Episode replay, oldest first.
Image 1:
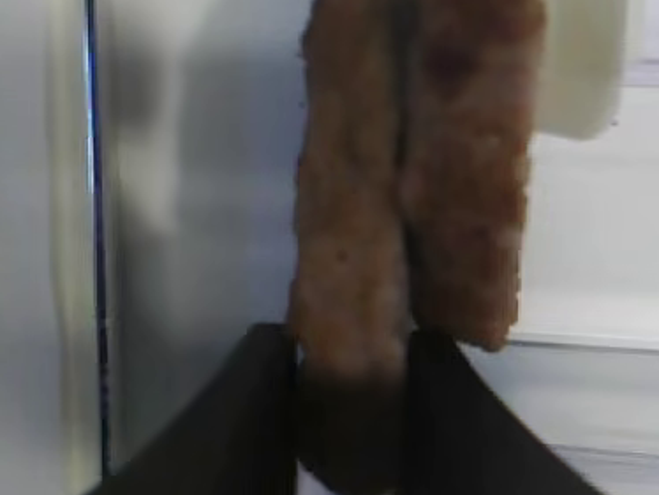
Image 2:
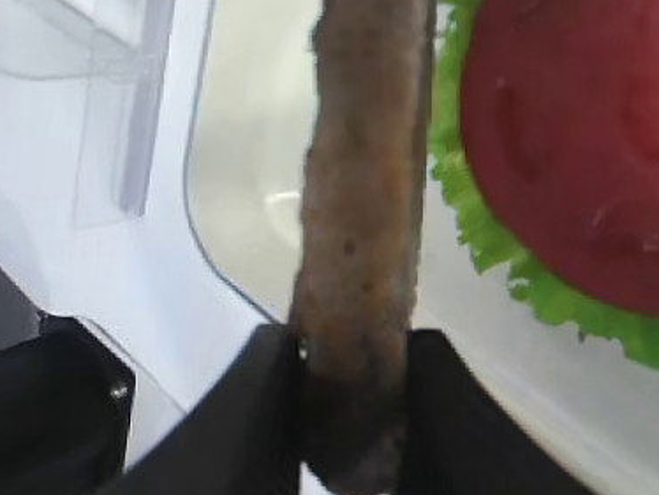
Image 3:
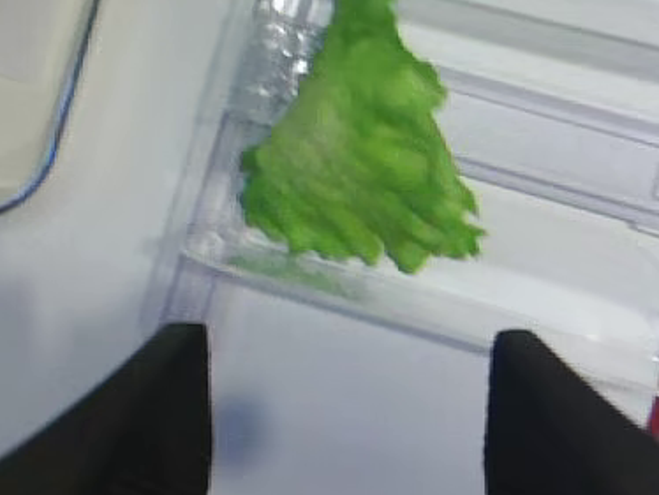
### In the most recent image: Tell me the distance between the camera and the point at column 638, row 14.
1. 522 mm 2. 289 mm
2.

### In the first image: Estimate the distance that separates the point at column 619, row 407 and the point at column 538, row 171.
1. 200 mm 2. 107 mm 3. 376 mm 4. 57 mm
4.

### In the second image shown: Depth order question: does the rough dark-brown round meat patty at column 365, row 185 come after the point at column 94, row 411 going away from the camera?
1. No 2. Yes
1.

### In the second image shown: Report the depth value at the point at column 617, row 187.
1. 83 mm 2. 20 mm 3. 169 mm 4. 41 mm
3.

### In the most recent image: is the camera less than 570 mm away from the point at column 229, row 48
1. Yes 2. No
1.

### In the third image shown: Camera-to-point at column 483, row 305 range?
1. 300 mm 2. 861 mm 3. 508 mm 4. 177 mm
1.

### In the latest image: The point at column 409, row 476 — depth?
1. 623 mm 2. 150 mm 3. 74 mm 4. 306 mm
4.

